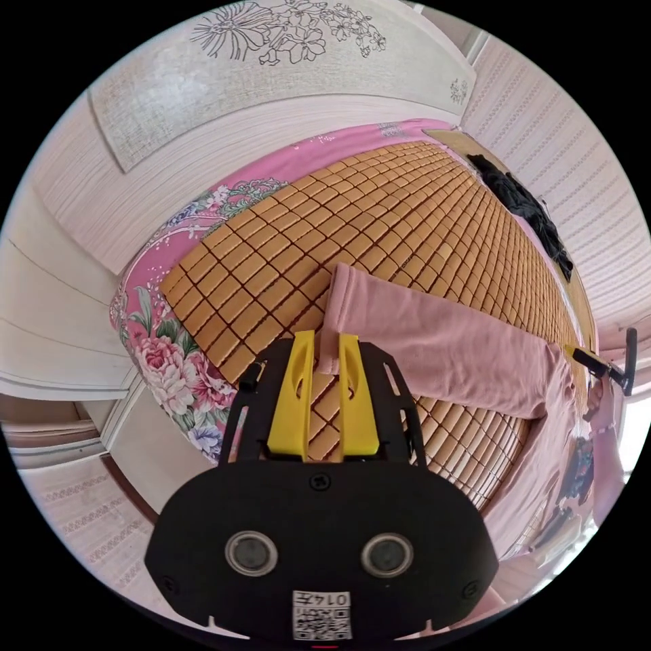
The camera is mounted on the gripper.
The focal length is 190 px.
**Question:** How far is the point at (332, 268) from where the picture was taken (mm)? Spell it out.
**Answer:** Two hundred thirty-four millimetres

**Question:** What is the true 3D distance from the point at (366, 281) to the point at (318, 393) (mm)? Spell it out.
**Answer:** One hundred forty millimetres

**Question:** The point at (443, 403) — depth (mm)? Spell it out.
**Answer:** Two hundred eighteen millimetres

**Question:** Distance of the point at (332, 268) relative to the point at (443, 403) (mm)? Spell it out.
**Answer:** Two hundred thirty-two millimetres

